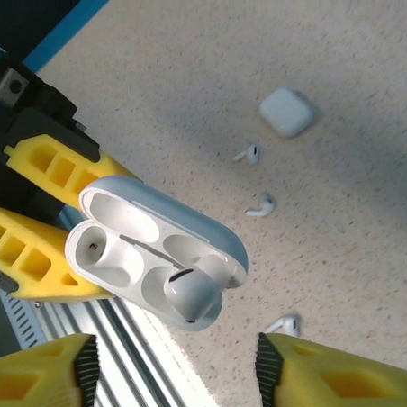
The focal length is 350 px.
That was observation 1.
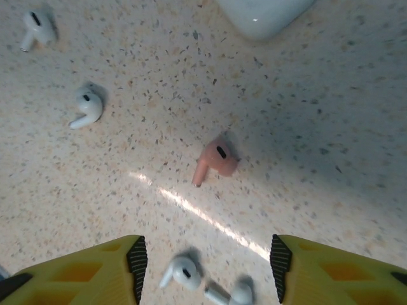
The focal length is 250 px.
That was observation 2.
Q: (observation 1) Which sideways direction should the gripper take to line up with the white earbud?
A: right
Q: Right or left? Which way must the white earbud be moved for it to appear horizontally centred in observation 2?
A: right
